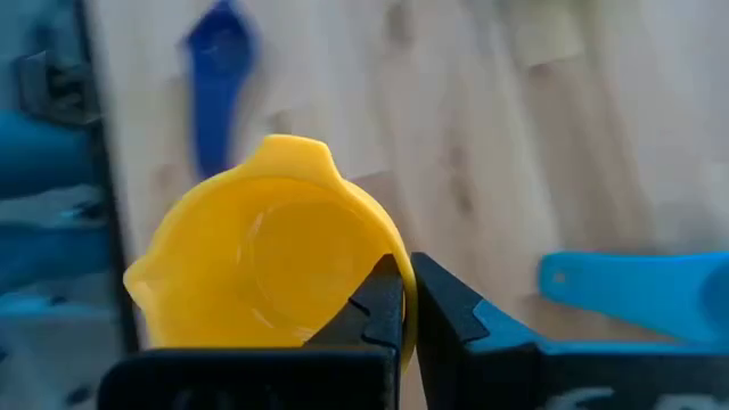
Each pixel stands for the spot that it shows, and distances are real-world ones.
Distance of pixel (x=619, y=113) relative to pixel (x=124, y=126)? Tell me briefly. 37.0 cm or so.
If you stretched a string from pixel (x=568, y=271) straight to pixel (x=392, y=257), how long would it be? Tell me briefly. It comes to 16.9 cm.
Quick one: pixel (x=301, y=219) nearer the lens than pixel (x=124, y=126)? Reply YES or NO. YES.
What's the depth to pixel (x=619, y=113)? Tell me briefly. Looks like 23.2 cm.
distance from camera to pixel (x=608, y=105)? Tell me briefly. Pixel (x=608, y=105) sits about 23.3 cm away.
